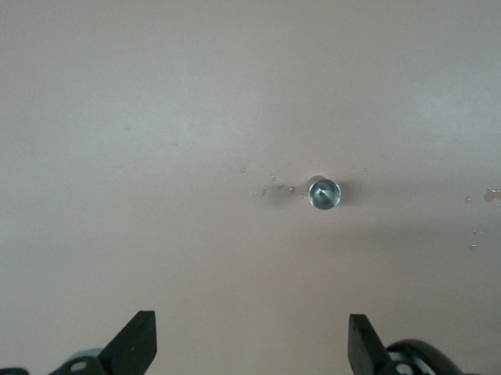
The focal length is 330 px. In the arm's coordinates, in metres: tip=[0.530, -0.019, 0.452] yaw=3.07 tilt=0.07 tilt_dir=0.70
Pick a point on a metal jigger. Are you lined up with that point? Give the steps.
Metal jigger: pixel (323, 192)
Going straight down, the gripper lands at: (279, 206)
Error right in the image ~ 0.072 m
Error up in the image ~ 0.034 m
Image right, in the arm's axes = (cos(yaw), sin(yaw)) = (cos(3.07), sin(3.07)) = (-0.997, 0.072)
Image up, in the arm's axes = (-sin(yaw), cos(yaw)) = (-0.072, -0.997)
Move = error right * image right + error up * image up = 0.072 * (-0.997, 0.072) + 0.034 * (-0.072, -0.997) = (-0.074, -0.029) m
Target = tip + move = (0.530, -0.019) + (-0.074, -0.029) = (0.456, -0.048) m
Length of the move = sqrt((-0.074)**2 + (-0.029)**2) = 0.079 m
Lined up (within 0.02 m)? 0.079 >= 0.02, so no
